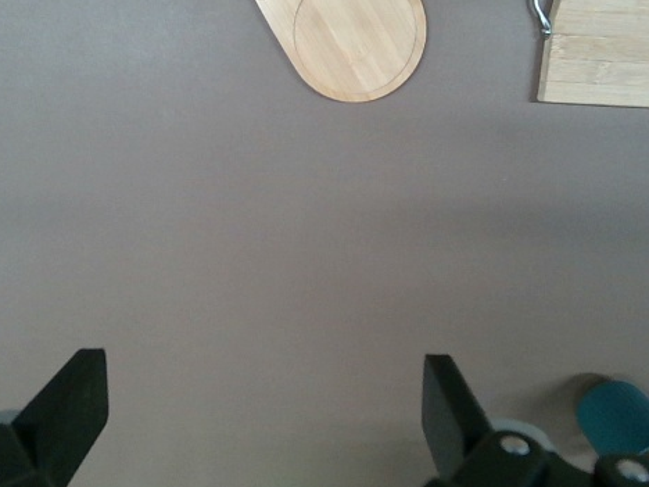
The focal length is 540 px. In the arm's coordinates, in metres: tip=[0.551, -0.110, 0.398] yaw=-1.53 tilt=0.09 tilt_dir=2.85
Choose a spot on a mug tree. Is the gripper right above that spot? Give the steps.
Mug tree: at (343, 9)
Going straight down, the gripper lands at: (300, 175)
Error right in the image ≈ 0.044 m
Error up in the image ≈ 0.164 m
Image right, in the arm's axes = (cos(yaw), sin(yaw)) = (cos(-1.53), sin(-1.53)) = (0.041, -0.999)
Image up, in the arm's axes = (-sin(yaw), cos(yaw)) = (0.999, 0.041)
Move = error right × image right + error up × image up = 0.044 × (0.041, -0.999) + 0.164 × (0.999, 0.041) = (0.166, -0.037) m
Goal = tip + move = (0.551, -0.110) + (0.166, -0.037) = (0.717, -0.147) m
Length of the move = √(0.166² + (-0.037)²) = 0.170 m
Lined up (within 0.02 m)? 0.170 ≥ 0.02, so no
